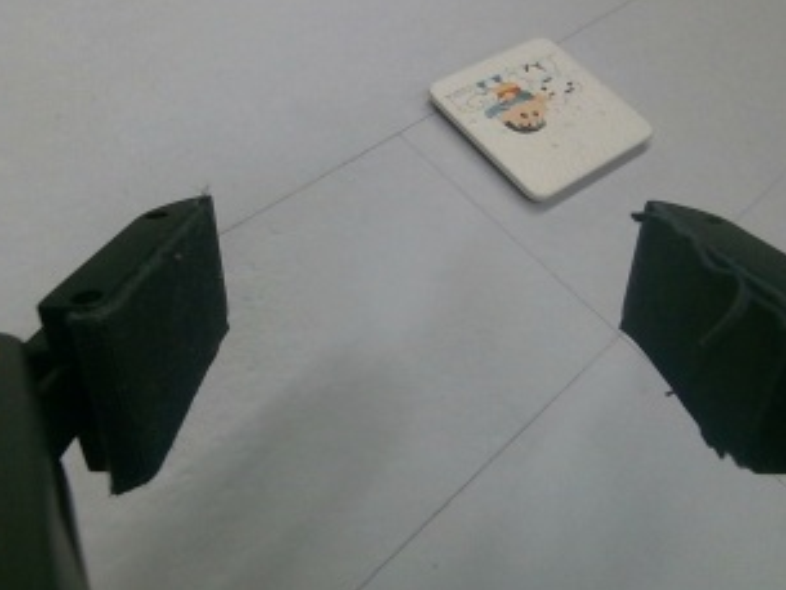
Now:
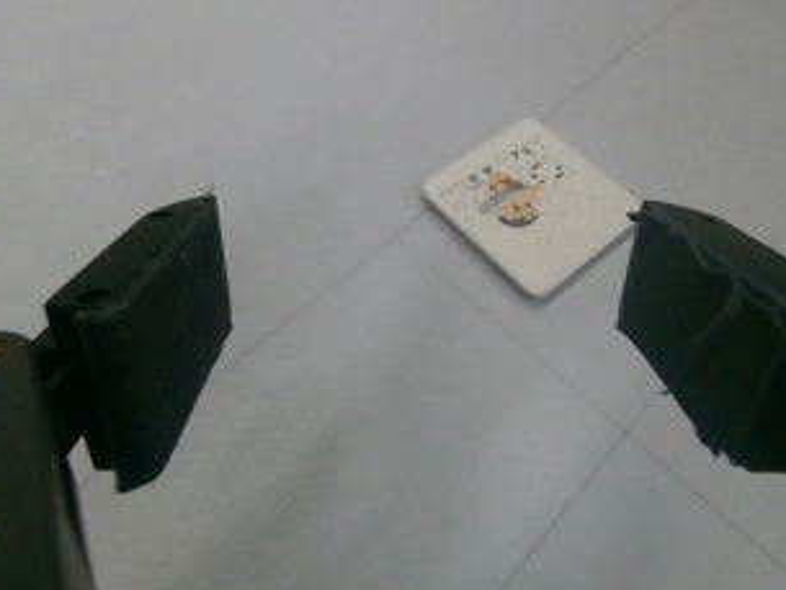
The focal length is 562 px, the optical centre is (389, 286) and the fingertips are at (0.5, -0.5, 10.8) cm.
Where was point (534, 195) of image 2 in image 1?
[542, 105]
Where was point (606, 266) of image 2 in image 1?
[612, 181]
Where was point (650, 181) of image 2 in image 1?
[660, 108]
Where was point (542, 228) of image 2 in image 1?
[548, 135]
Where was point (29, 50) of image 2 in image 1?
out of view
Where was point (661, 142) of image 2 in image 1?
[673, 75]
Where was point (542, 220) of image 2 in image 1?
[549, 128]
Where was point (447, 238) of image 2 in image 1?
[450, 138]
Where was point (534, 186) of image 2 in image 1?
[543, 98]
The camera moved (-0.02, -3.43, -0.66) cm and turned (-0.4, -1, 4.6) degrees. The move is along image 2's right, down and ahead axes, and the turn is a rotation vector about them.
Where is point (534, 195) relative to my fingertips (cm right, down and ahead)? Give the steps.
Match in image 1: (542, 105)
Lens distortion: small
Corrected for the turn = (542, 105) rotated by (0.4, 1, -4.6) degrees = (538, 88)
Parallax in y = 88 - 195 = -107 px
Pixels from centre = 88 - 286 = -198 px
Depth = (focal length * move down - pixels from centre * move ahead) / parallax = (562 * (-3.43) - (-198) * (-0.66)) / (-107) = (-1927.66 - 130.68) / (-107) = -2058.34 / (-107) = 19.2 cm
Right of the camera = (x - centre x) * depth / focal length = (534 - 389) * 19.2 / 562 = 5.0 cm
Down from the camera = (y - centre y) * depth / focal length = (195 - 286) * 19.2 / 562 = -3.1 cm
Offset = (right, down, depth) - fingertips = (5.0, -3.1, 19.2) - (0.5, -0.5, 10.8) = (4.5, -2.6, 8.4) cm
Between the fingers? no
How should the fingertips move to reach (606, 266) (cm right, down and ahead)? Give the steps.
Match in image 1: (612, 181)
Lens distortion: small
Corrected for the turn = (612, 181) rotated by (0.4, 1, -4.6) degrees = (614, 158)
Parallax in y = 158 - 266 = -108 px
Pixels from centre = 158 - 286 = -128 px
Depth = (focal length * move down - pixels from centre * move ahead) / parallax = (562 * (-3.43) - (-128) * (-0.66)) / (-108) = (-1927.66 - 84.48) / (-108) = -2012.14 / (-108) = 18.6 cm
Right of the camera = (x - centre x) * depth / focal length = (606 - 389) * 18.6 / 562 = 7.2 cm
Down from the camera = (y - centre y) * depth / focal length = (266 - 286) * 18.6 / 562 = -0.7 cm
Offset = (right, down, depth) - fingertips = (7.2, -0.7, 18.6) - (0.5, -0.5, 10.8) = (6.7, -0.2, 7.8) cm
Between the fingers? no
